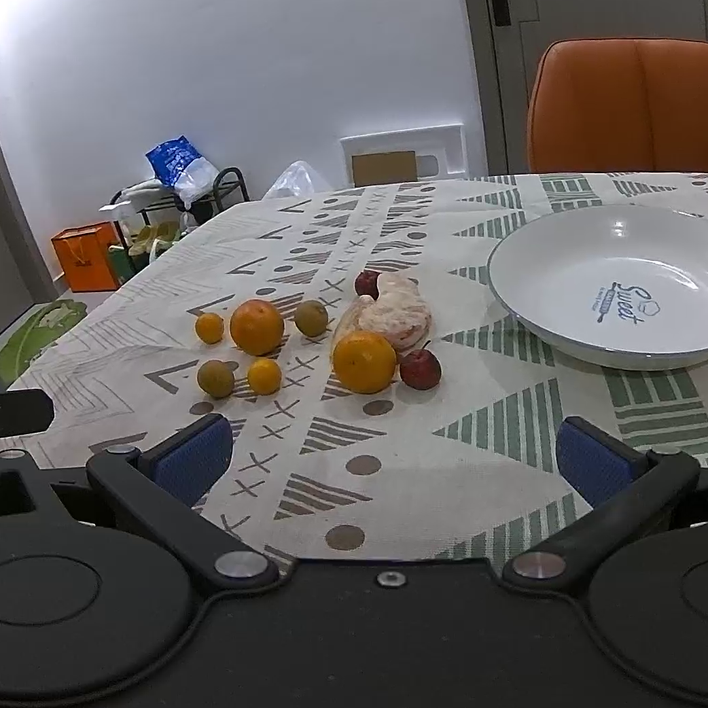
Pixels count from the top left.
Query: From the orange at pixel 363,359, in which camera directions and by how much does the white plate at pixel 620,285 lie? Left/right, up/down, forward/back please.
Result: 193 millimetres right; 47 millimetres up; 55 millimetres forward.
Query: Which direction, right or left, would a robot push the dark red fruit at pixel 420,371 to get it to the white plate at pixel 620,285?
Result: Right.
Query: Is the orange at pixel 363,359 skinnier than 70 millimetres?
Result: Yes.
